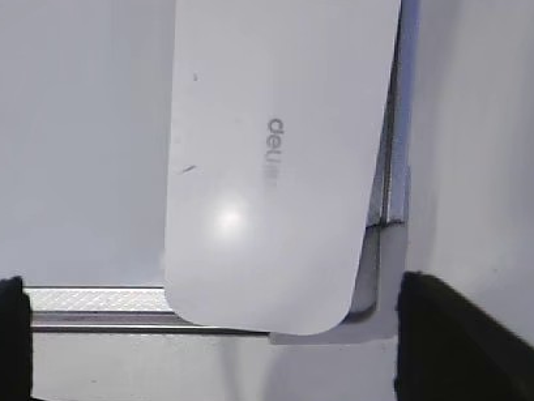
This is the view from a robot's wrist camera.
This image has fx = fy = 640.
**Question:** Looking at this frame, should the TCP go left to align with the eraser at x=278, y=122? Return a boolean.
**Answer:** false

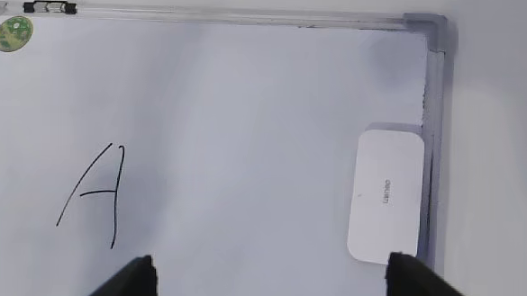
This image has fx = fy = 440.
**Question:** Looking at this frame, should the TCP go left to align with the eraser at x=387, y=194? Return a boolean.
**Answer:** false

